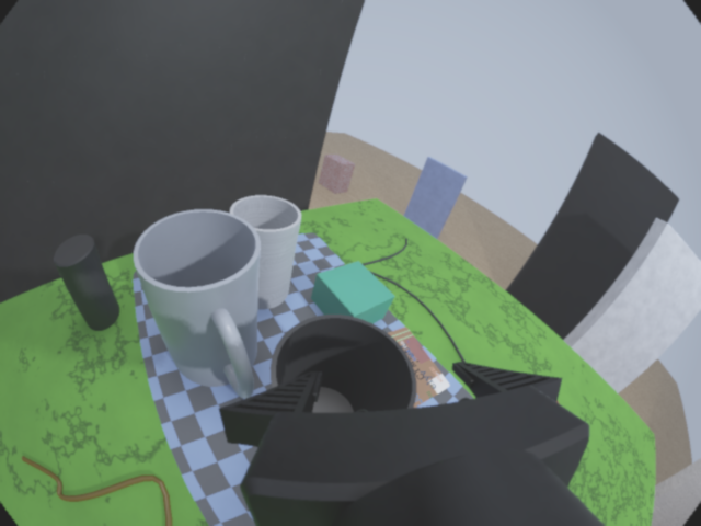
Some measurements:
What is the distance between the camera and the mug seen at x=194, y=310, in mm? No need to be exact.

123 millimetres

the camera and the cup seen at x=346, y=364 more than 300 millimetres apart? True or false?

false

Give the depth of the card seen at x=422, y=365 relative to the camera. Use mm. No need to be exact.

255 millimetres

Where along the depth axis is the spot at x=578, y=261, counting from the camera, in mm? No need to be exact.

1412 millimetres

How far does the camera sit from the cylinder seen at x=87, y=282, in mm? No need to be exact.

140 millimetres

